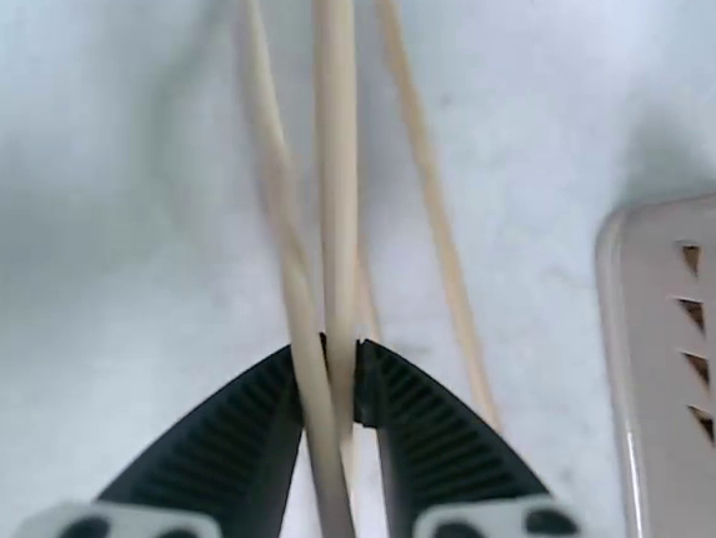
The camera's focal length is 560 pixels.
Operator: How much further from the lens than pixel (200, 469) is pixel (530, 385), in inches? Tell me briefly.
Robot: Just about 3.6 inches.
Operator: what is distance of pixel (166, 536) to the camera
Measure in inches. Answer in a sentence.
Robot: Pixel (166, 536) sits about 2.9 inches away.
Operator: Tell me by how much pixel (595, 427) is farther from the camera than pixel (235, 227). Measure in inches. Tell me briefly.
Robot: Roughly 1.3 inches farther from the camera.
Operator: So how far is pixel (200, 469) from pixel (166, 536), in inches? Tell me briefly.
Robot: Around 0.7 inches.
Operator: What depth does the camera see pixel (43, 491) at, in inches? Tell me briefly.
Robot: Looks like 6.0 inches.
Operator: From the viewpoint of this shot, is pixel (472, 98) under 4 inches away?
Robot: No
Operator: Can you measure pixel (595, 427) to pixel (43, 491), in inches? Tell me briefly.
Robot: Approximately 6.7 inches.
